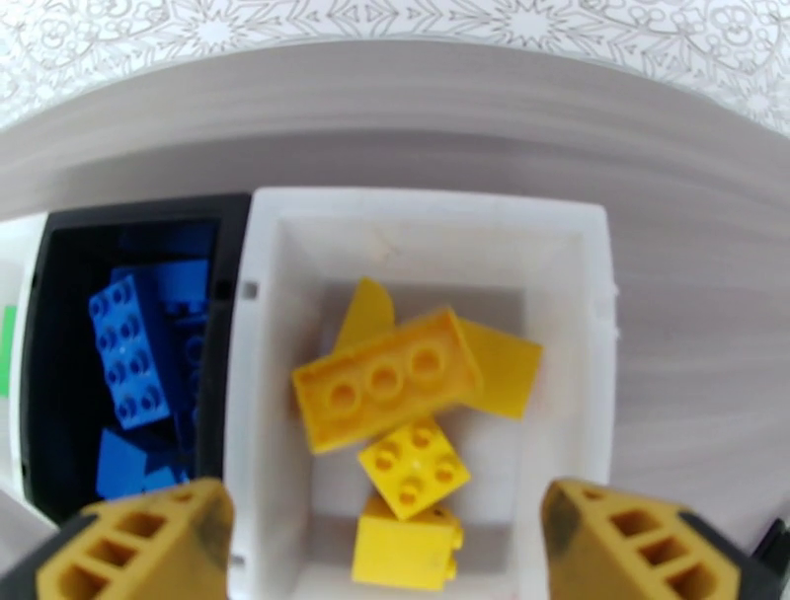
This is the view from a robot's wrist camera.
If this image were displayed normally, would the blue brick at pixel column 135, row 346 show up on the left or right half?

Left.

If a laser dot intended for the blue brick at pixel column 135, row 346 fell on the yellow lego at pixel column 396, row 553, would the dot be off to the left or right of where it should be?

Right.

